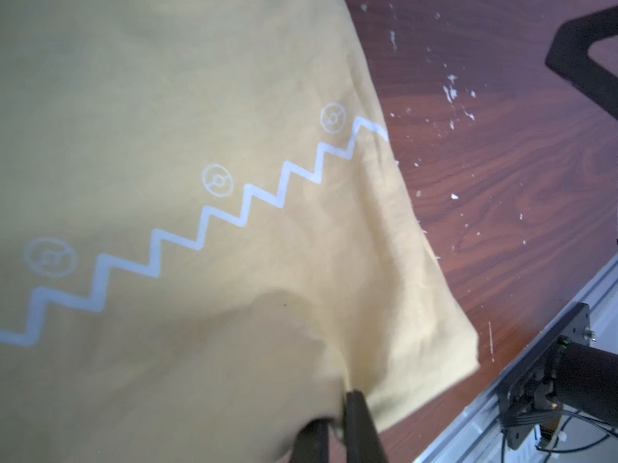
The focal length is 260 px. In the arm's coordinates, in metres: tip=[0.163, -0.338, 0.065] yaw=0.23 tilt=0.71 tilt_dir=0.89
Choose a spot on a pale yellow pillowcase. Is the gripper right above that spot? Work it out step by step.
Pale yellow pillowcase: at (205, 113)
Going straight down, the gripper lands at: (338, 382)
Offset right in the image ≈ -0.035 m
Offset up in the image ≈ 0.095 m
Image right, in the arm's axes = (cos(yaw), sin(yaw)) = (cos(0.23), sin(0.23)) = (0.974, 0.228)
Image up, in the arm's axes = (-sin(yaw), cos(yaw)) = (-0.228, 0.974)
Move = offset right · image right + offset up · image up = -0.035 · (0.974, 0.228) + 0.095 · (-0.228, 0.974) = (-0.056, 0.085) m
Goal = tip + move = (0.163, -0.338) + (-0.056, 0.085) = (0.107, -0.253) m
Distance to move = √((-0.056)² + 0.085²) = 0.102 m
Lined up (within 0.02 m)? 0.102 ≥ 0.02, so no
